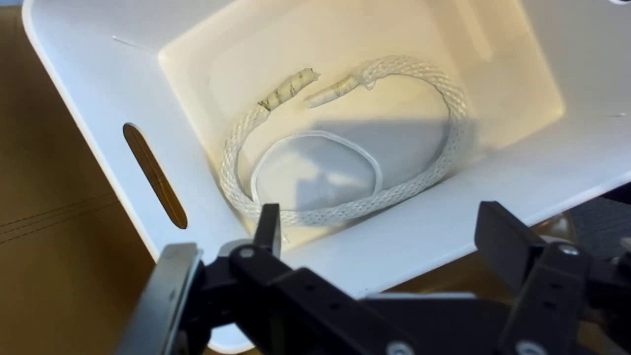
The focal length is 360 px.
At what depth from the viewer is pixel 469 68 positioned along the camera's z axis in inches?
14.35

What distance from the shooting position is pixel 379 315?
7.7 cm

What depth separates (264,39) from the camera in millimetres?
382

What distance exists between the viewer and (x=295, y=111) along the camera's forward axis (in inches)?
15.27

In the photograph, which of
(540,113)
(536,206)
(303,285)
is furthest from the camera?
(540,113)

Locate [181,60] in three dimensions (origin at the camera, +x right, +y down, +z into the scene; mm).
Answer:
(-145, -127, 393)

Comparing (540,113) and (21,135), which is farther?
(540,113)

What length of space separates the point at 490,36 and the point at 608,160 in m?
0.178

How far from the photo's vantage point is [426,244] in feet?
0.861

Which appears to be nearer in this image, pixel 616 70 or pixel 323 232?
pixel 616 70

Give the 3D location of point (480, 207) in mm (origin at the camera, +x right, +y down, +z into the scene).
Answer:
(72, 13, 158)

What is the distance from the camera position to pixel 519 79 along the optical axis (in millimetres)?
361

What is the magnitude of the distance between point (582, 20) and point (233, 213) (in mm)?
365

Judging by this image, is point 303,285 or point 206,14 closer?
point 303,285

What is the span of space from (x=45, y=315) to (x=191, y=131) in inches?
8.38

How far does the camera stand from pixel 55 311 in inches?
10.31

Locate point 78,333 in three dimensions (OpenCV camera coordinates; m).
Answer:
(-0.176, 0.115, 0.268)

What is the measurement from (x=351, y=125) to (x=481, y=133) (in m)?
0.133

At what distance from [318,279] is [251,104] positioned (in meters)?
0.324

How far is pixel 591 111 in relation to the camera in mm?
321

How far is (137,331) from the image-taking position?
0.271ft

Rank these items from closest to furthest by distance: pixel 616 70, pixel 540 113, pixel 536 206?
pixel 536 206 → pixel 616 70 → pixel 540 113

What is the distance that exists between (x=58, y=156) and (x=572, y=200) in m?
0.401
